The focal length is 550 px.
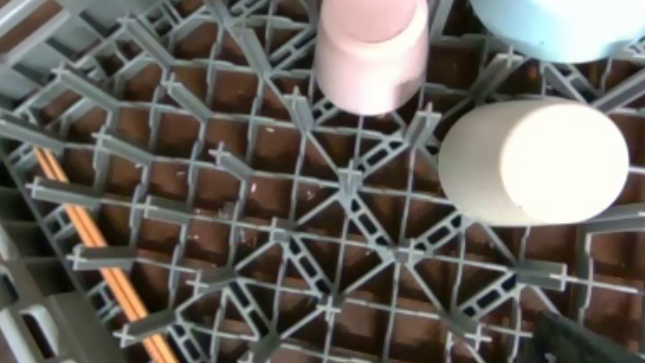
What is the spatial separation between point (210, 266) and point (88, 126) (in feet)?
0.480

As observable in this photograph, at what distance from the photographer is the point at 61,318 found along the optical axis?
0.341m

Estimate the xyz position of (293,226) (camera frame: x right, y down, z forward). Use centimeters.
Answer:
(-2.1, 3.0, 37.7)

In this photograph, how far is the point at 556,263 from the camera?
1.164ft

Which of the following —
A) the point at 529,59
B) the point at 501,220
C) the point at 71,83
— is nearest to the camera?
the point at 501,220

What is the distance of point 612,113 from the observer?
15.08 inches

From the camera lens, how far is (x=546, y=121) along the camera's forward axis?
0.873 feet

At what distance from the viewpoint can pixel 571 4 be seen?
0.309 metres

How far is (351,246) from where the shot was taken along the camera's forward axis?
1.243 feet

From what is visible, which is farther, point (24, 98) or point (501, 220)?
point (24, 98)

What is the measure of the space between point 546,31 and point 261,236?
0.218 meters

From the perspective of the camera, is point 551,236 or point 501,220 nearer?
point 501,220

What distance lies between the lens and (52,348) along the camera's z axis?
1.049 ft

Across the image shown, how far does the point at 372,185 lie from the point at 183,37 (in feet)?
0.597

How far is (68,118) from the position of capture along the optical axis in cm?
39.9

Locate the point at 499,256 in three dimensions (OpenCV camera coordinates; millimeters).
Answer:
(113, 48, 373)

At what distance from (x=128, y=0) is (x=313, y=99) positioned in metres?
0.154

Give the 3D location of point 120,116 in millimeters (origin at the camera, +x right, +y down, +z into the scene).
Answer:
(-156, -50, 404)

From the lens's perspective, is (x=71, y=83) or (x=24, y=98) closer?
(x=71, y=83)

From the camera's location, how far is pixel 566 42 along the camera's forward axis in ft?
1.088

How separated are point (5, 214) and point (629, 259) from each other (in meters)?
0.420

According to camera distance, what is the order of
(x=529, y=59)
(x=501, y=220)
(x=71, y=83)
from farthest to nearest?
(x=529, y=59), (x=71, y=83), (x=501, y=220)

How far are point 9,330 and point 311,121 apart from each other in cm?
22.6
